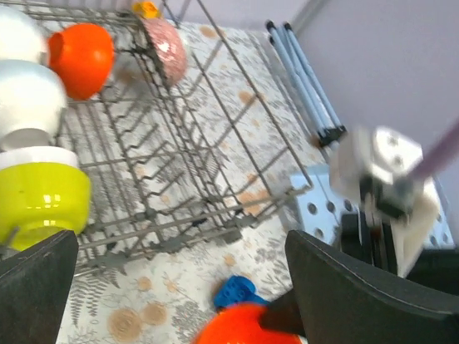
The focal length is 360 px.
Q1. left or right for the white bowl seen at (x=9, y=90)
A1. left

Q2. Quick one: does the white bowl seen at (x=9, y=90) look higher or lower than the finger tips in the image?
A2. higher

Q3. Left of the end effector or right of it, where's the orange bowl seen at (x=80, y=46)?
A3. left

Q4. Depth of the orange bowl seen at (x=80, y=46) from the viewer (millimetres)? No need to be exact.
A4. around 478 millimeters

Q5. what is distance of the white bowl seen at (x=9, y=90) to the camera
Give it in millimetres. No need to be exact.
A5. around 360 millimeters

